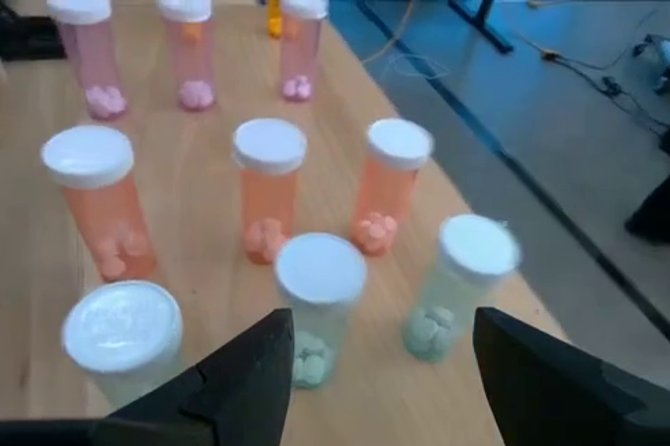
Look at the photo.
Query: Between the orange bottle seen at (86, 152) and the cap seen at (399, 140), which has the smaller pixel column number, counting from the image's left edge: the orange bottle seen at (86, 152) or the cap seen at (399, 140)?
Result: the orange bottle
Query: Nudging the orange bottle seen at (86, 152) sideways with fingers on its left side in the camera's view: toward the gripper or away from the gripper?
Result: toward the gripper
